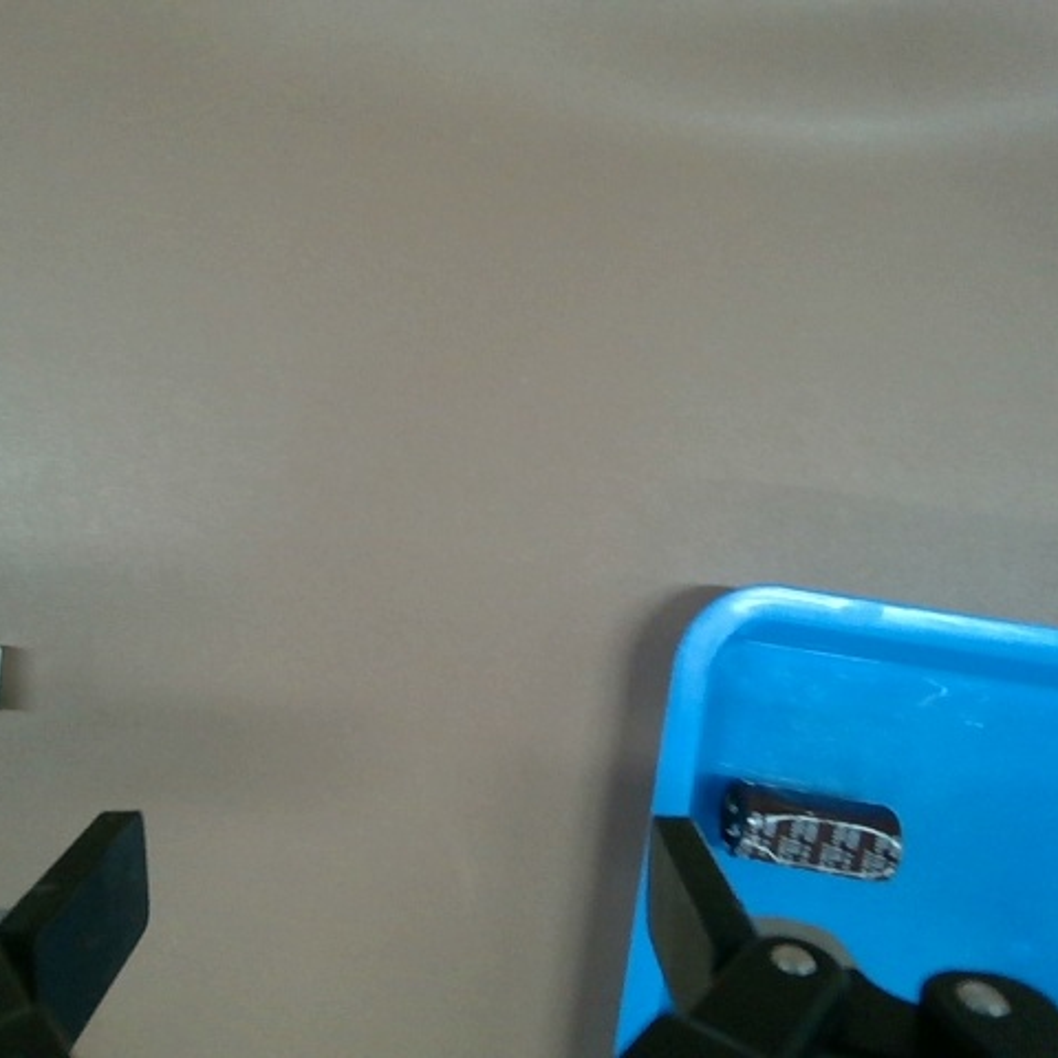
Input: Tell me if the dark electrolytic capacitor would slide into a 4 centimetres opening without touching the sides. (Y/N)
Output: Y
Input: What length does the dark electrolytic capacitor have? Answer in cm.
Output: 6.5
